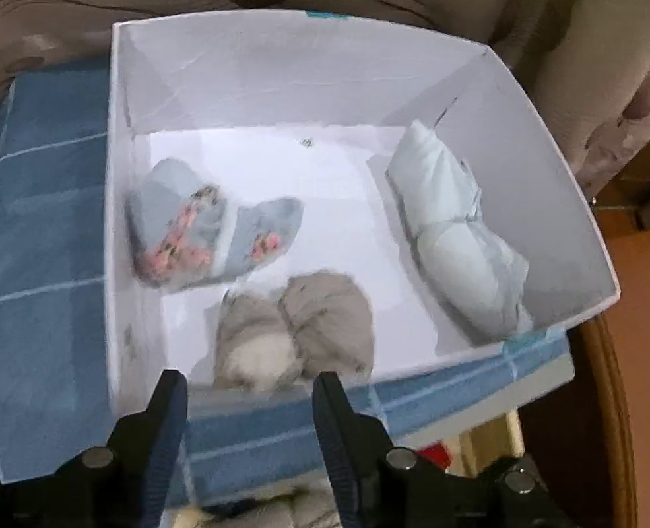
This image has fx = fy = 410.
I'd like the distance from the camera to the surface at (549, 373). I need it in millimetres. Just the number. 327
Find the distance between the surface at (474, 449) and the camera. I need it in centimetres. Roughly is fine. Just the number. 42
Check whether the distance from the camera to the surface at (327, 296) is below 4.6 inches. no
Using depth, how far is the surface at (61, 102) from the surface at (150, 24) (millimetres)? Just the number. 152
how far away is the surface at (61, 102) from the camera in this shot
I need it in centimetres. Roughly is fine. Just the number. 29
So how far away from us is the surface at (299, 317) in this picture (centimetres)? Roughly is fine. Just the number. 23
